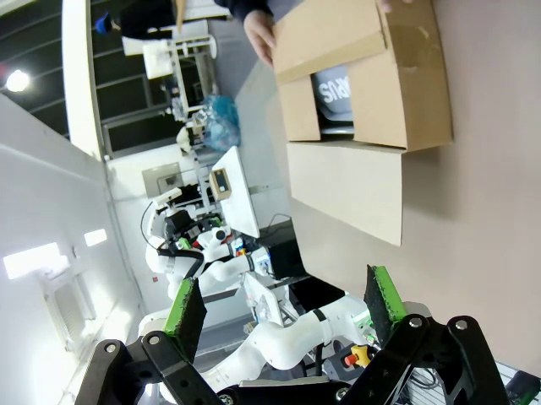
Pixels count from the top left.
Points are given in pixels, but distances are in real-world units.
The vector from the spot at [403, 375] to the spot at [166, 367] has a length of 73 mm.
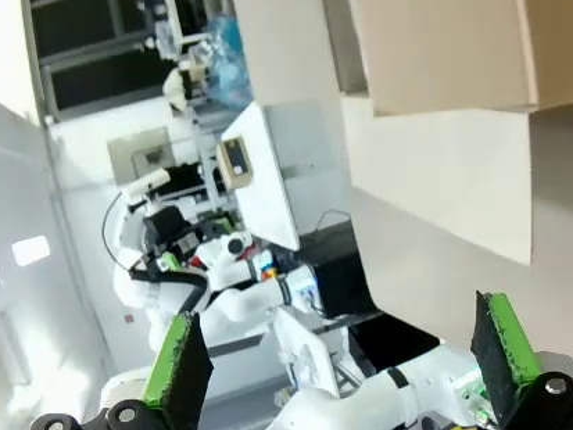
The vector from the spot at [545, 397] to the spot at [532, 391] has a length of 3 mm.
